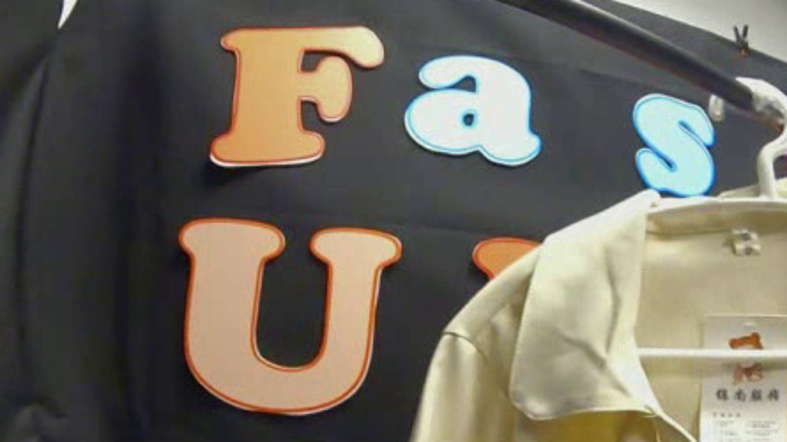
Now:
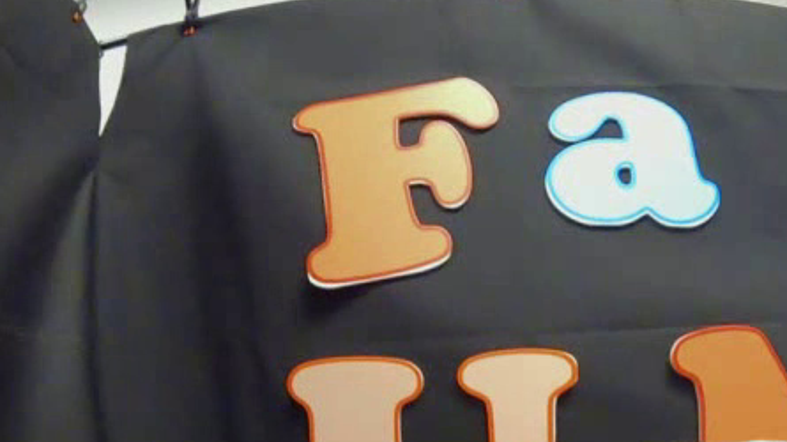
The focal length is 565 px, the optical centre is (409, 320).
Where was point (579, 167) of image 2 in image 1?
[434, 107]
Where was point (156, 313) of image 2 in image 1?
[82, 176]
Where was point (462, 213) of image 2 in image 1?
[336, 126]
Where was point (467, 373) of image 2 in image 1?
[318, 242]
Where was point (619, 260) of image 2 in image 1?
[449, 179]
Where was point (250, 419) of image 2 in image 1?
[140, 268]
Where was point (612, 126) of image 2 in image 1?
[469, 82]
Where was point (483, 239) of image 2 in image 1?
[348, 148]
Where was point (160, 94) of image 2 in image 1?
[116, 1]
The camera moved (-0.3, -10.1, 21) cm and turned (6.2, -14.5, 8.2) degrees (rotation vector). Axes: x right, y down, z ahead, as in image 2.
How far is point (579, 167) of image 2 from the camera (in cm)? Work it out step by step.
Same point in image 1: (434, 107)
Lens distortion: too large to triangulate
Estimated depth ≈ 69.4 cm
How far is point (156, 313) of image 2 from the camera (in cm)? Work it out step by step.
Same point in image 1: (82, 176)
Lens distortion: too large to triangulate
Estimated depth ≈ 71.0 cm
